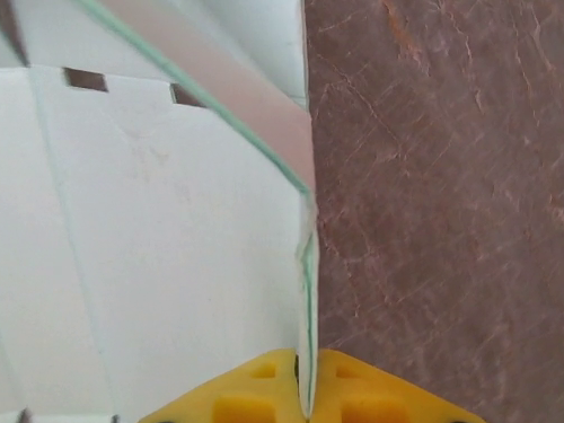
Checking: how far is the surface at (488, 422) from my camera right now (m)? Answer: 0.259 metres
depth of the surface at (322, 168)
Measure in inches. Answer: 9.4 inches
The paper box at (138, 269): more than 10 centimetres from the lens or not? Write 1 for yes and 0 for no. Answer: 1
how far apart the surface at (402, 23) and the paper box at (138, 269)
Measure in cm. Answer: 19.9 centimetres
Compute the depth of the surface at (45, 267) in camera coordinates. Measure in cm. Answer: 20.7 centimetres
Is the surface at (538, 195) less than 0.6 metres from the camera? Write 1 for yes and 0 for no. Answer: 1
